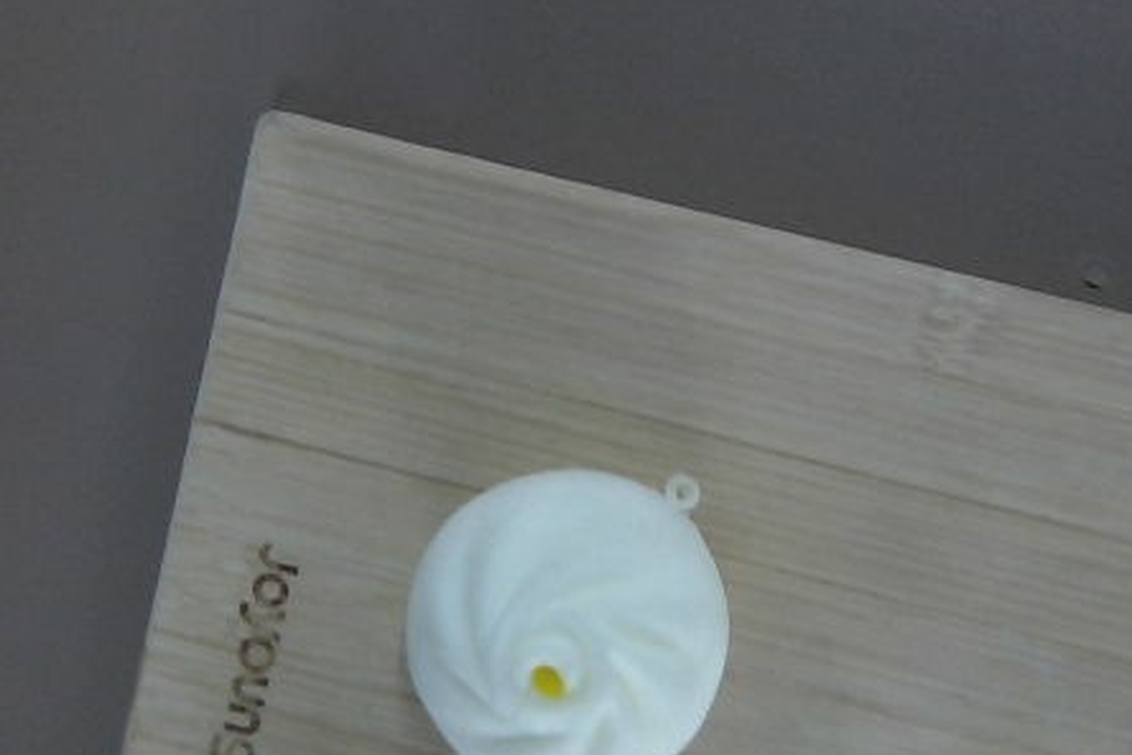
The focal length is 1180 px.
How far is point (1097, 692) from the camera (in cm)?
22.9
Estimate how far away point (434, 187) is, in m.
0.235
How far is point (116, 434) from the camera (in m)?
0.256
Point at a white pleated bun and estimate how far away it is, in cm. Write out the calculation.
Location: (567, 633)
Edges: (406, 621), (727, 643)
Size in the image = sqrt((727 - 406)^2 + (643 - 621)^2) = 322 px
True size: about 5.8 cm
Distance = focal length * true size / size in the image = 1180 * 5.8 / 322 = 21.3 cm
